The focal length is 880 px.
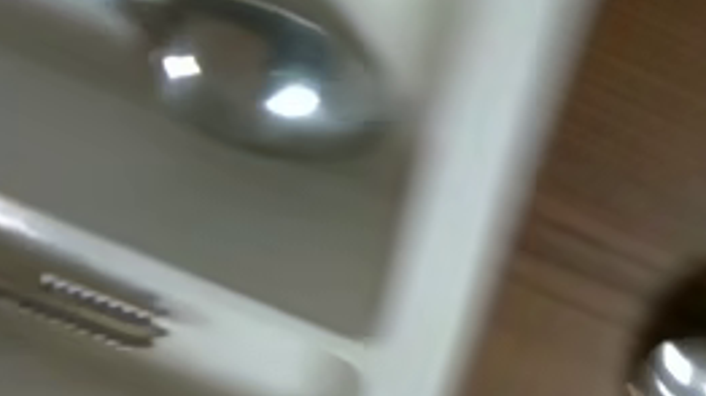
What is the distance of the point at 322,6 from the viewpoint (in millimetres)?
230

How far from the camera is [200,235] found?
0.231m

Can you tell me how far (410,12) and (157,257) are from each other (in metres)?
0.086

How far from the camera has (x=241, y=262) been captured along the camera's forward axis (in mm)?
224

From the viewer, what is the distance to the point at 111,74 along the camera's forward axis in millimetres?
262

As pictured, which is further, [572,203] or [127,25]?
[127,25]

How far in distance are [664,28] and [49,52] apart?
17.3cm

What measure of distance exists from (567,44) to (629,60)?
0.051 ft

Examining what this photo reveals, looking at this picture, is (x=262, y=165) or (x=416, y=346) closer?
(x=416, y=346)

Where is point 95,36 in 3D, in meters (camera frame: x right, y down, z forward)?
(-0.070, -0.046, 0.260)

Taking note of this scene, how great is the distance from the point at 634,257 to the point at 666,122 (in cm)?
3.8

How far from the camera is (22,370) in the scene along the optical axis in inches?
12.24

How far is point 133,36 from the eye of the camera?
255 mm

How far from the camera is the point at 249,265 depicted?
0.224 metres

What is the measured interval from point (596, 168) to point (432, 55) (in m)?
0.051

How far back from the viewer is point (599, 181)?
0.709ft

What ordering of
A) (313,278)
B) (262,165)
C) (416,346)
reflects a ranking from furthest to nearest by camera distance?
(262,165), (313,278), (416,346)

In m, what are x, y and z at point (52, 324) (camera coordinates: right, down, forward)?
(-0.094, 0.040, 0.311)

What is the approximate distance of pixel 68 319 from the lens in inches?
12.07

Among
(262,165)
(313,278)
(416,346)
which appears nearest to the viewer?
(416,346)

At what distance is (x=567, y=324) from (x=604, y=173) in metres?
0.046

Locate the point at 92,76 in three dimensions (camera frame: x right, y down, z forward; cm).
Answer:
(-7.1, -3.5, 26.4)
